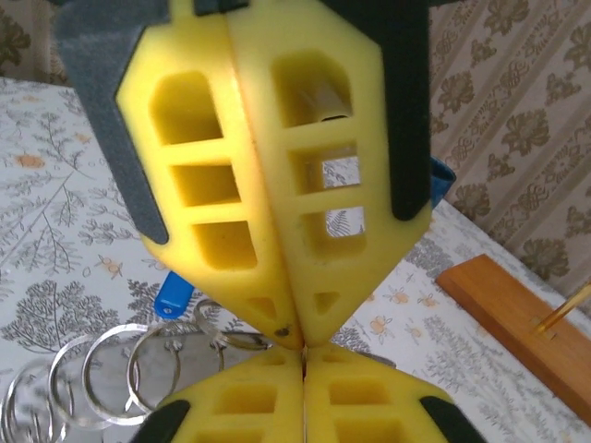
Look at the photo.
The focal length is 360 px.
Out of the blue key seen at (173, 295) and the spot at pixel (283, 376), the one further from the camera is the blue key seen at (173, 295).
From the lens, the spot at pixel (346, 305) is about 0.065 m away.
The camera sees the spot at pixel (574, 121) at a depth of 0.502 m.
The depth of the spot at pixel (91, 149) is 0.369 m.
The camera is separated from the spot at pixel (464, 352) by 0.337 m.
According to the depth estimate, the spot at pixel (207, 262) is 0.064 m from the camera.
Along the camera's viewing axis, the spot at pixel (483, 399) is 0.298 m out.
